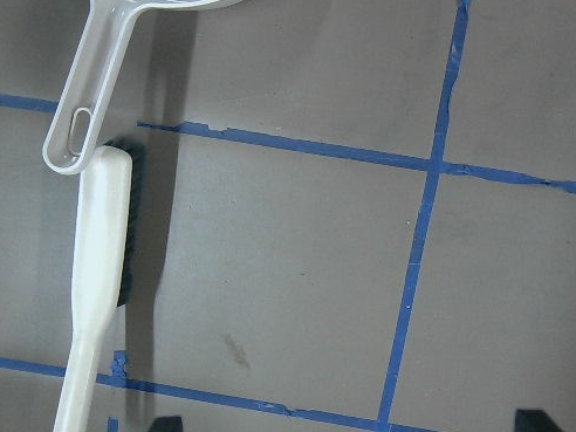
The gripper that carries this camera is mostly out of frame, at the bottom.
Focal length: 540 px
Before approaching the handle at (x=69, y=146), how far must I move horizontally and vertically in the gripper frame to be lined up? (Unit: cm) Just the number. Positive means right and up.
-17.7, 9.0
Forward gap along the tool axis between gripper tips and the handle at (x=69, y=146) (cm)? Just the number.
23.1
